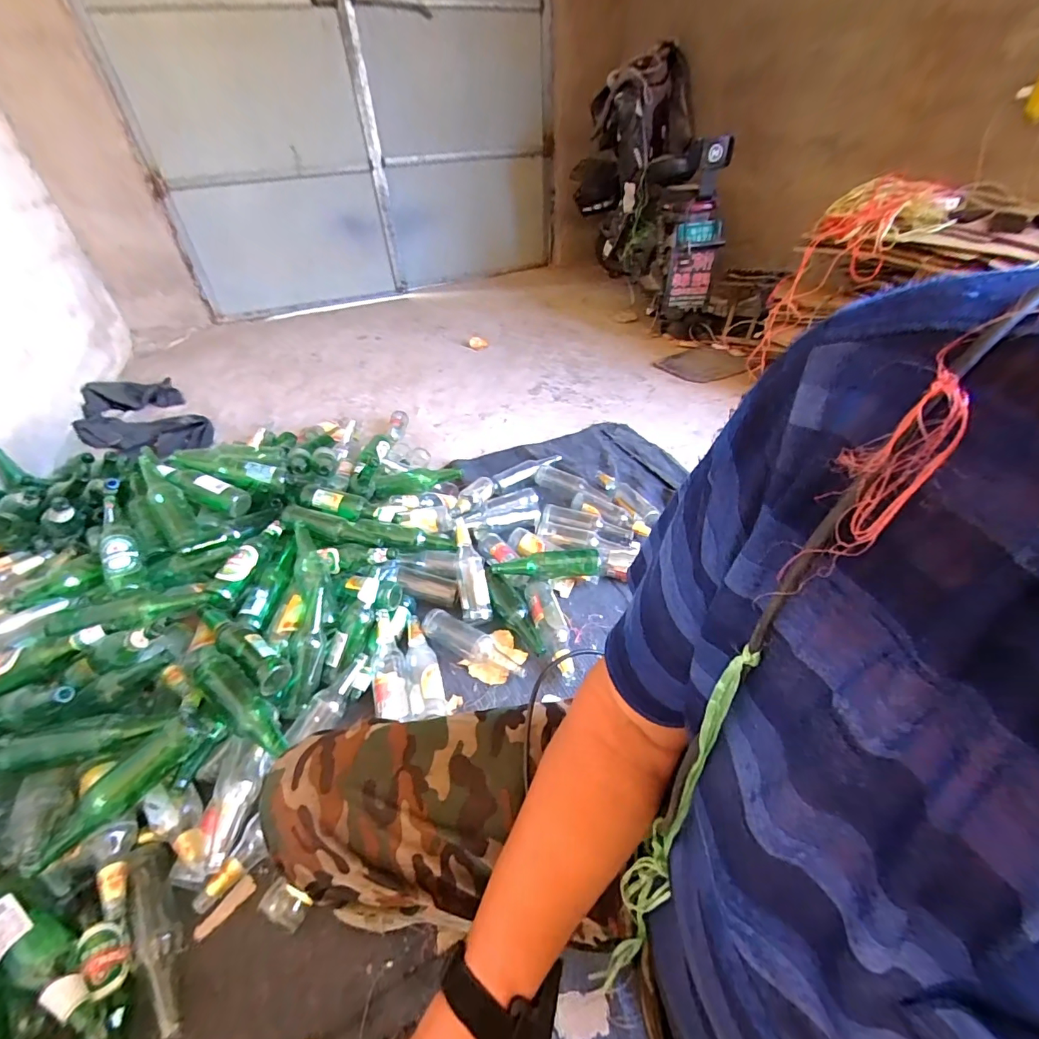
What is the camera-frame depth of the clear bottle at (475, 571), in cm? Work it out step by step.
Edge pixels: (461, 518), (476, 623)
Physical span across the line of sight ~ 26.7 cm
Apparent span = sqrt((476 - 461)**2 + (623 - 518)**2) = 106 px
Focal length ~ 460 px
Depth = focal length * physical span / apparent span = 460 * 26.7 / 106 = 115.9 cm
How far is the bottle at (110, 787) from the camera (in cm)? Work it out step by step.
Edge pixels: (31, 871), (195, 720)
Physical span across the line of sight ~ 35.7 cm
Apparent span = sqrt((195 - 31)**2 + (871 - 720)**2) = 223 px
Depth = focal length * physical span / apparent span = 460 * 35.7 / 223 = 73.6 cm
